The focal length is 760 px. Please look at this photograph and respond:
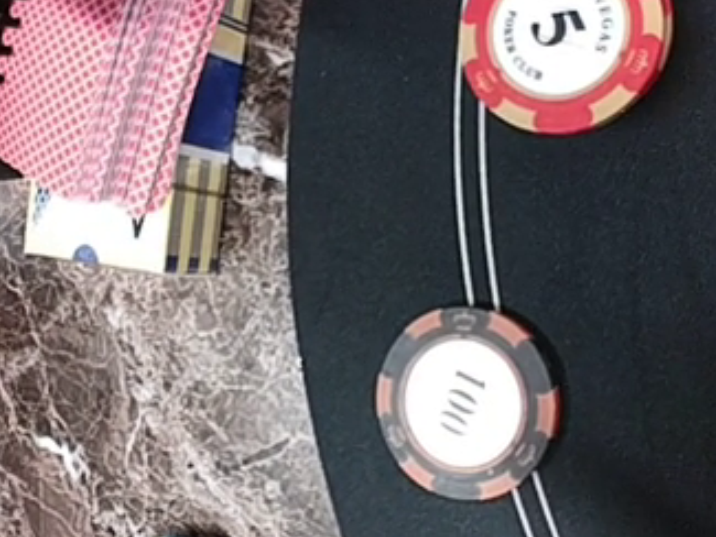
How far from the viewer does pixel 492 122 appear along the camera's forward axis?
0.496 ft

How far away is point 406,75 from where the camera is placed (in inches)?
6.42

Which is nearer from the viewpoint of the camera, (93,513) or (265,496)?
(265,496)

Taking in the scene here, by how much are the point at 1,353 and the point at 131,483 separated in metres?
0.082

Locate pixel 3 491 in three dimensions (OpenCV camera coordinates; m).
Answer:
(-0.133, 0.083, 0.252)

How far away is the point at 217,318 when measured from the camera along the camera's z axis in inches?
7.62

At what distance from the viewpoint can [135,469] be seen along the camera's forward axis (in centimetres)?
21.0

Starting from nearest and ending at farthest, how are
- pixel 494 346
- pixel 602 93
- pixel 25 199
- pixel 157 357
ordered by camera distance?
pixel 602 93, pixel 494 346, pixel 157 357, pixel 25 199

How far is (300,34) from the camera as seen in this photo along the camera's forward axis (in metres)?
0.180

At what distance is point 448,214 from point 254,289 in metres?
0.057

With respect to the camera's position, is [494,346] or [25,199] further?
[25,199]

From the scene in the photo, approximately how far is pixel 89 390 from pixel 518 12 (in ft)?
0.550

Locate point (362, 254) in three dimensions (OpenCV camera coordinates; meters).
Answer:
(0.001, -0.003, 0.167)

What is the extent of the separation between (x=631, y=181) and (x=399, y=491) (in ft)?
0.267

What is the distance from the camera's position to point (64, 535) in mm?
230

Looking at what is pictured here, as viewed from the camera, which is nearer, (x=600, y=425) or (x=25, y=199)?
(x=600, y=425)

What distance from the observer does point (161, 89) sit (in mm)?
167

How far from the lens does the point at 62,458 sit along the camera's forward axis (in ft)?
0.756

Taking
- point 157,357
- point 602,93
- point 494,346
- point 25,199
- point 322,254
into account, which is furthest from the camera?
point 25,199

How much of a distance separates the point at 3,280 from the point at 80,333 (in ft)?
0.172

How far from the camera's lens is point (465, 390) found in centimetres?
14.8

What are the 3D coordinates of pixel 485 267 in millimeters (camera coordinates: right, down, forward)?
(26, 0, 151)

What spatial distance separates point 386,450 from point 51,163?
10.6 centimetres
